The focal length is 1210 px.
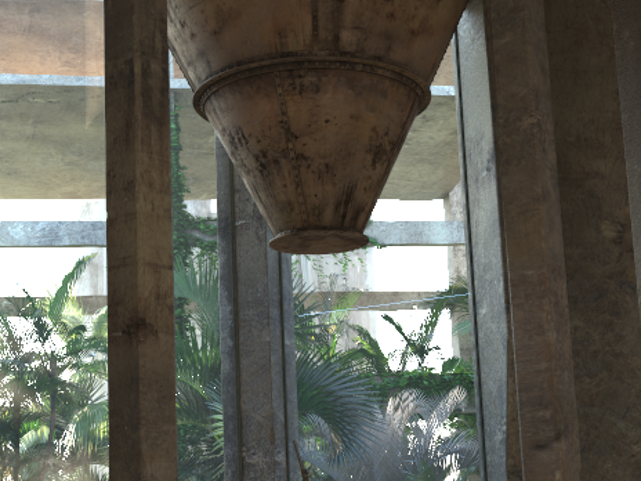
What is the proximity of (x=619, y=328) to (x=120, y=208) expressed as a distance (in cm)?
483

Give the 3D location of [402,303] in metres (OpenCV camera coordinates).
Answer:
(3.64, 2.78, 53.40)

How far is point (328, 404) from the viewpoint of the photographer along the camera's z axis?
4252 centimetres

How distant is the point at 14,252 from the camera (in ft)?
84.8

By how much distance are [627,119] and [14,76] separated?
1629 inches

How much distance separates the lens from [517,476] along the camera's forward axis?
35.0 ft

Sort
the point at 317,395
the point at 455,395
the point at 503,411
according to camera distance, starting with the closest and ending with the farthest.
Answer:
1. the point at 503,411
2. the point at 317,395
3. the point at 455,395

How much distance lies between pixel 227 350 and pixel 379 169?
30510 millimetres

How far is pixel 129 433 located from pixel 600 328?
4.72m

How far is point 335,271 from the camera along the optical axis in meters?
60.5

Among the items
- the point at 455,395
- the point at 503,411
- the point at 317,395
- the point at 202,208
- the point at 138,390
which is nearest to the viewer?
the point at 138,390

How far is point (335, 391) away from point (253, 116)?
33.9 meters

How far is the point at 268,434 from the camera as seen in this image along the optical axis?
39.7 feet

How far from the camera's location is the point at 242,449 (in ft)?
40.1

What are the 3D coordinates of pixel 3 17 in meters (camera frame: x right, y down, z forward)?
(-11.95, -8.42, 48.01)

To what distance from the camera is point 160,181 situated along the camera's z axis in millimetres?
8461

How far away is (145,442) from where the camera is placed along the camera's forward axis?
7.90 metres

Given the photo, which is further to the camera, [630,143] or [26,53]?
[26,53]

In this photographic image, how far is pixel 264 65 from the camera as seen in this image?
31.3ft

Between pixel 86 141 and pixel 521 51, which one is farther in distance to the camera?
pixel 86 141

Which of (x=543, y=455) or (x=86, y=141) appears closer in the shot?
(x=543, y=455)

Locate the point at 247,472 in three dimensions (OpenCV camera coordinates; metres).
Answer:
(-0.72, 2.31, 12.14)

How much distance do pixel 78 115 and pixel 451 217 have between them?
16.9m
